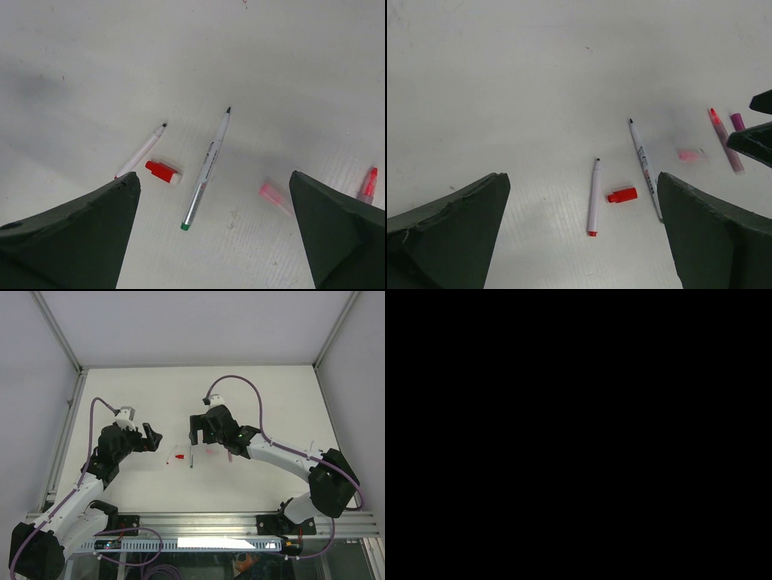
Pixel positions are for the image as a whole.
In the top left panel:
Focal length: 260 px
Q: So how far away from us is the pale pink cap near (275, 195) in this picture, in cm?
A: 24.3 cm.
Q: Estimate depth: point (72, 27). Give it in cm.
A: 33.5 cm.
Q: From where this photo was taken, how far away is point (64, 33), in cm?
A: 33.9 cm.
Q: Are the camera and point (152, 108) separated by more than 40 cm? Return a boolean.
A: False
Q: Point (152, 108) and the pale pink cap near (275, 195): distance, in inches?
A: 6.3 in.
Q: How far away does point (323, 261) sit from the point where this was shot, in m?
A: 0.100 m.
